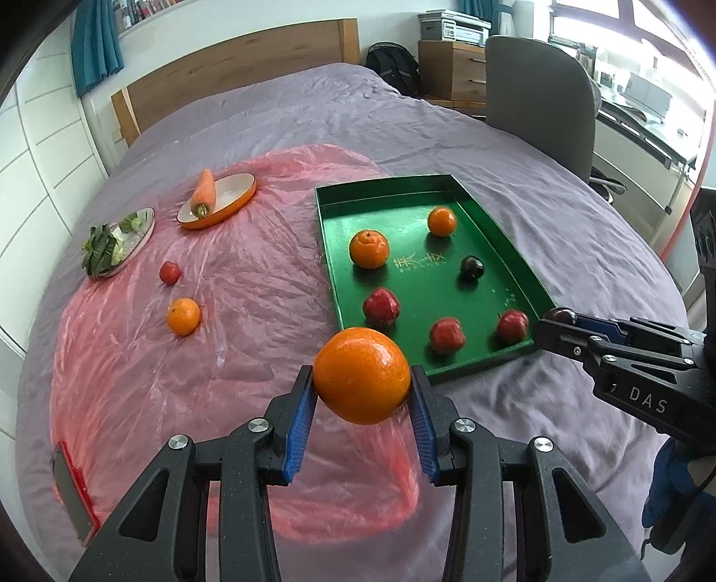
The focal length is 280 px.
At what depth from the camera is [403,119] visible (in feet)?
2.24

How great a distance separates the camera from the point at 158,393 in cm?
23.0

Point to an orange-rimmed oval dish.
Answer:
[228,196]

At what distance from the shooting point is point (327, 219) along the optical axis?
374mm

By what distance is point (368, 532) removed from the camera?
13.6 centimetres

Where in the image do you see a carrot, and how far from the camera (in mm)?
[205,192], 413 mm

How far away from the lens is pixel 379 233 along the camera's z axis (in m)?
0.30

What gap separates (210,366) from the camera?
248 mm

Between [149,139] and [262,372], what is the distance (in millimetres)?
1458

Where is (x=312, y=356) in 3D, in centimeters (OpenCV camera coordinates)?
(-4.3, 5.0, 24.9)

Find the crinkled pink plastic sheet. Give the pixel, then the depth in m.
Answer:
[134,358], 0.257 m

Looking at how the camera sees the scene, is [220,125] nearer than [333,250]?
No

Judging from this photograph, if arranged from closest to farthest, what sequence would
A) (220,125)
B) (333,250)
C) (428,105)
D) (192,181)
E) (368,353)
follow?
(368,353) < (333,250) < (192,181) < (428,105) < (220,125)

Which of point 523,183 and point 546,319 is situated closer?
point 546,319

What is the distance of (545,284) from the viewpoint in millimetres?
278

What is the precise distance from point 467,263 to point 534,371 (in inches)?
5.38

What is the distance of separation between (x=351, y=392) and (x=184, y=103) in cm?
183.6

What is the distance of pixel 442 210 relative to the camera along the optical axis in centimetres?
32.3

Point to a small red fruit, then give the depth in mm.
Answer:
(170, 272), 324 mm

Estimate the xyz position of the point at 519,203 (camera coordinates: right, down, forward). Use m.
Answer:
(0.264, -0.162, 0.375)

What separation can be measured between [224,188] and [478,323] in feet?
1.71
